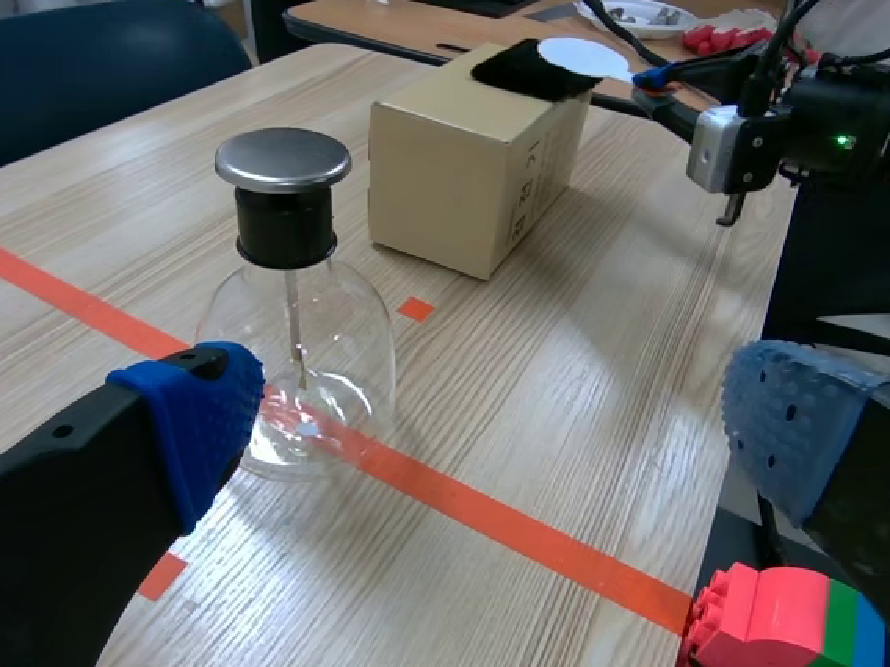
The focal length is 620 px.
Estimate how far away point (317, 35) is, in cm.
84.0
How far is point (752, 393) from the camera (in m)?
0.100
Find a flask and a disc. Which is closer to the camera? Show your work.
Flask: pixel (307, 370), depth ≈ 26.4 cm
Disc: pixel (585, 54), depth ≈ 44.9 cm
Compare the depths: 26.4 < 44.9
Closer to the camera: flask
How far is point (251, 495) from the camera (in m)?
0.295
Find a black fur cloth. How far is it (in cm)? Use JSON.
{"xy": [527, 71], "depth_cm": 42.4}
